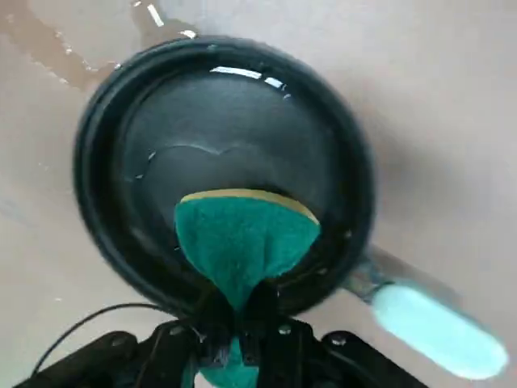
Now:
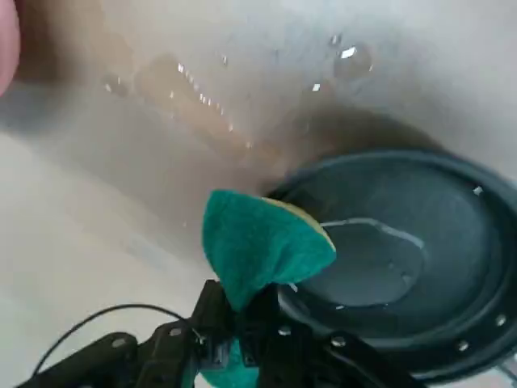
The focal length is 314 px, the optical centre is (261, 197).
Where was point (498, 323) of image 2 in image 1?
[346, 237]
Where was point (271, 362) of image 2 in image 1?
on the gripper
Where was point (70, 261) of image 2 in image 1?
out of view
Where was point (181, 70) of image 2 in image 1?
out of view
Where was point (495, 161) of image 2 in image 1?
[316, 66]
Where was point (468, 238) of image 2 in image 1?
[308, 151]
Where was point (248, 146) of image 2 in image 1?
[91, 72]
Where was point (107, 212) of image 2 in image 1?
out of view
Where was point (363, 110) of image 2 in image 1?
[188, 22]
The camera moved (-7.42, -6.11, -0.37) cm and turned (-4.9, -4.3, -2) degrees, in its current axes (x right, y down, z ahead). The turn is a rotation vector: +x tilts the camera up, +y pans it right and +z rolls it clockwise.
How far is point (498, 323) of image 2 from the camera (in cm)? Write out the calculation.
In image 1: (346, 237)
Lens distortion: small
Without the rotation = (346, 237) rotated by (4.9, 4.3, 2) degrees = (370, 214)
Shift in x = 370 − 498 = -128 px
Pixels from centre = 370 − 261 = 109 px
Depth = (focal length × move right − pixels from centre × move ahead) / shift = (314 × (-7.42) − 109 × (-0.37)) / (-128) = (-2329.88 − (-40.33)) / (-128) = -2289.55 / (-128) = 17.9 cm
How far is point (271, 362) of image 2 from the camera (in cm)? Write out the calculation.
In image 1: it moves with the camera, so can't triangulate
Depth by eye ≈ 8.5 cm
